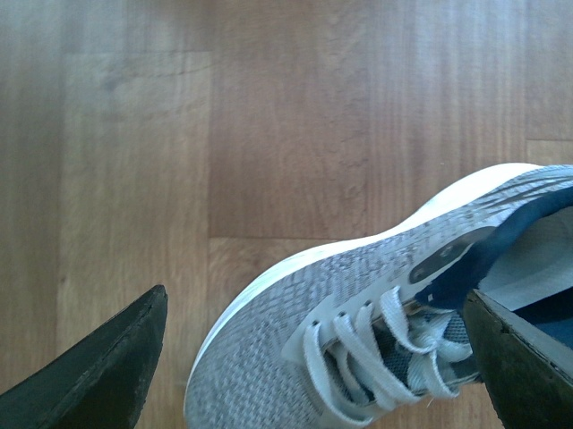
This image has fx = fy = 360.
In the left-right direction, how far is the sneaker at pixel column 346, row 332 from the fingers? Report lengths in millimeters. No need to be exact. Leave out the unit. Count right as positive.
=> 18
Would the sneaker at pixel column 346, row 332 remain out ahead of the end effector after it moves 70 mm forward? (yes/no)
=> no
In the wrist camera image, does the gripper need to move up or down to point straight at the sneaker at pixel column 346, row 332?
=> down
